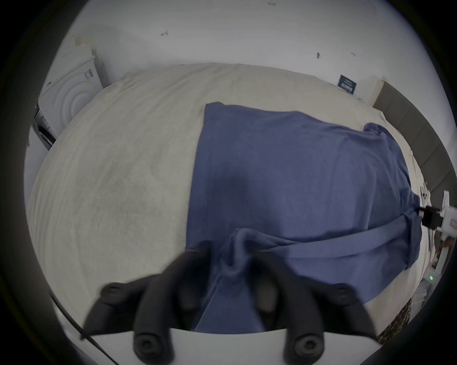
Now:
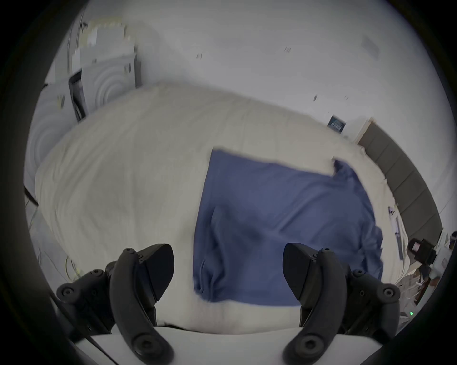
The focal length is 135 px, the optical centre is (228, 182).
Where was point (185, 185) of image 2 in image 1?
[138, 257]
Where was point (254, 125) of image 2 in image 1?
[253, 92]
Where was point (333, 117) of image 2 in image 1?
[342, 76]
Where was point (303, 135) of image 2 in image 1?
[322, 100]
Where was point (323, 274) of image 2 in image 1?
on the gripper
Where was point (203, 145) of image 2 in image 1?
[164, 149]
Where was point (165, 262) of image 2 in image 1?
on the gripper
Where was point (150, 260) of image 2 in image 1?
on the gripper
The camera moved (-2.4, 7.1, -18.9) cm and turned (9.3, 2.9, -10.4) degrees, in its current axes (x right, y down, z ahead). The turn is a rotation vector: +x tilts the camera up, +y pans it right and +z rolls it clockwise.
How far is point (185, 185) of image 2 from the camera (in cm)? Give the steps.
Same point in image 1: (138, 257)
Lens distortion: too large to triangulate
Estimated depth ≈ 27.9 cm
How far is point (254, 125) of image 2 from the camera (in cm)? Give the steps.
Same point in image 1: (253, 92)
Lens distortion: too large to triangulate
Estimated depth ≈ 50.8 cm
